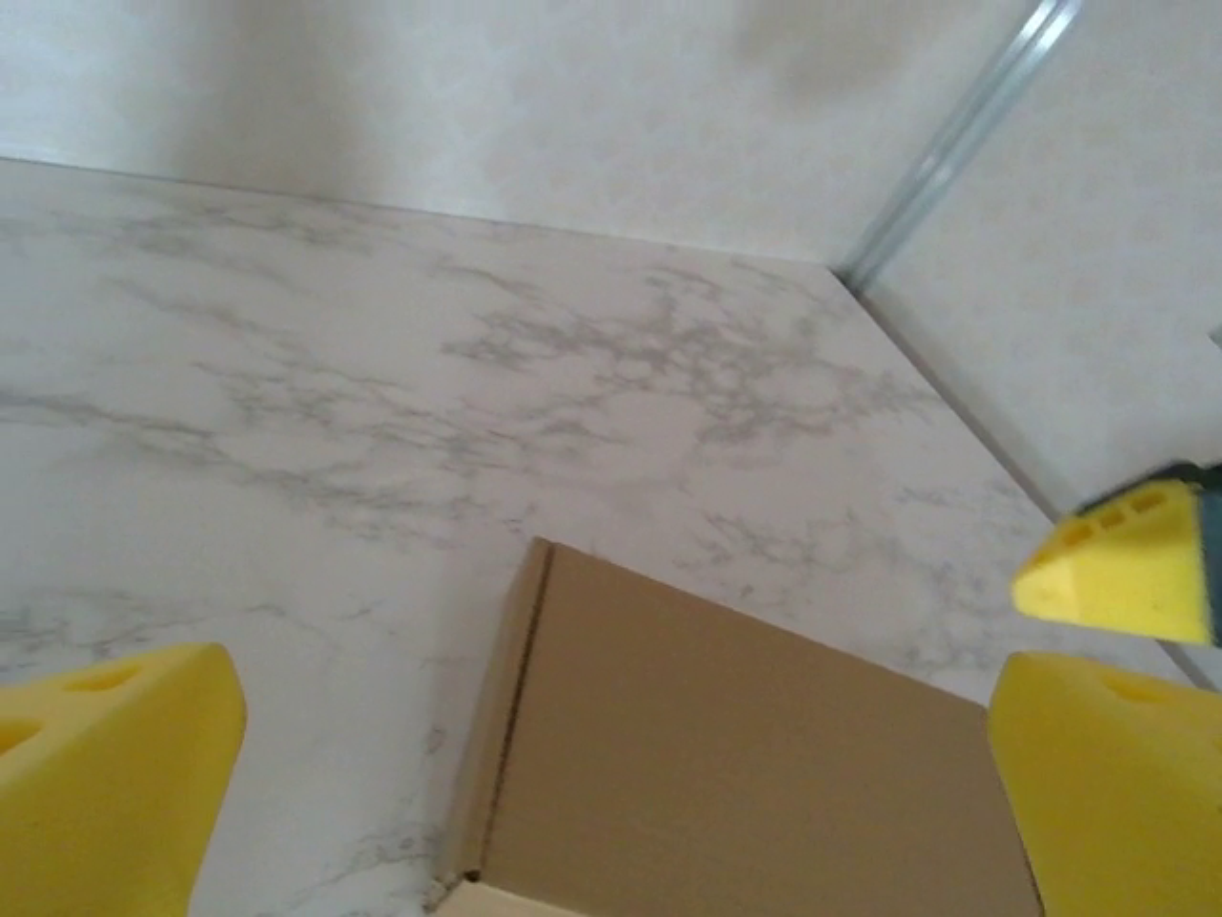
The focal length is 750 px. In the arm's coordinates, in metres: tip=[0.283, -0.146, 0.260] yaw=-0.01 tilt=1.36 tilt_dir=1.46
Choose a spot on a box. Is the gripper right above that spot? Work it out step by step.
Box: at (680, 759)
Where the gripper would land: below the image
Gap right in the image ≈ 0.118 m
Gap up in the image ≈ 0.096 m
Image right, in the arm's axes = (cos(yaw), sin(yaw)) = (cos(-0.01), sin(-0.01)) = (1.000, -0.010)
Image up, in the arm's axes = (-sin(yaw), cos(yaw)) = (0.010, 1.000)
Move = gap right · image right + gap up · image up = 0.118 · (1.000, -0.010) + 0.096 · (0.010, 1.000) = (0.119, 0.095) m
Goal = tip + move = (0.283, -0.146) + (0.119, 0.095) = (0.402, -0.051) m
Length of the move = √(0.119² + 0.095²) = 0.152 m
Lined up (within 0.02 m)? 0.152 ≥ 0.02, so no
